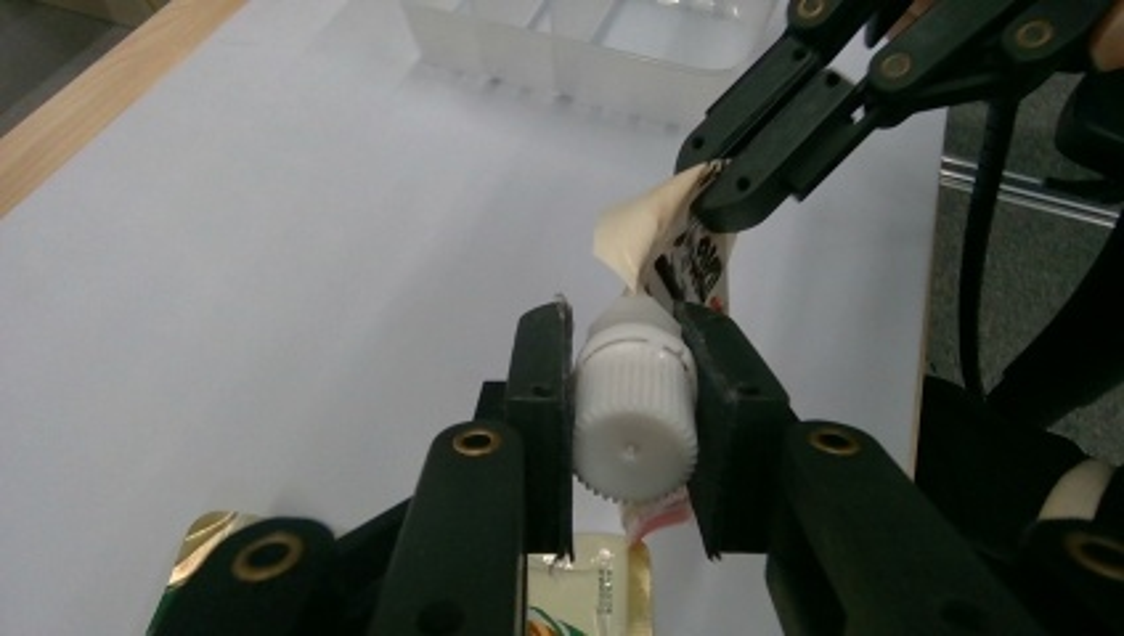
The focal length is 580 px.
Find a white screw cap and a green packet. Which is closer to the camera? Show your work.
White screw cap: at (634, 393), depth ~ 8.4 cm
Green packet: at (592, 589), depth ~ 22.6 cm
Depths: 8.4 < 22.6
Closer to the camera: white screw cap
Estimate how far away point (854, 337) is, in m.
0.284
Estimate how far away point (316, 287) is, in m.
0.303
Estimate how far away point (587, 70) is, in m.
0.343
